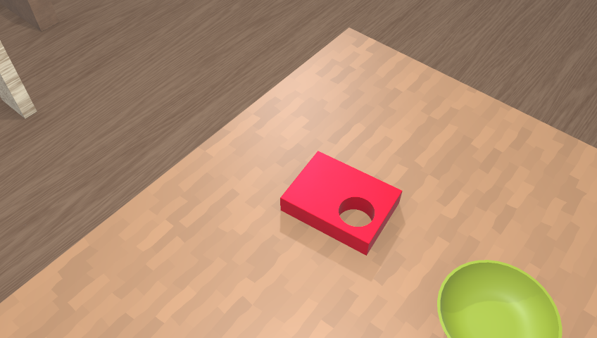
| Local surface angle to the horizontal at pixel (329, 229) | 90 deg |
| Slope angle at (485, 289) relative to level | 25 deg |
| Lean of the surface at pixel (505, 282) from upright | 46 deg |
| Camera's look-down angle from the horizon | 51 deg |
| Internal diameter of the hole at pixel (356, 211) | 4cm |
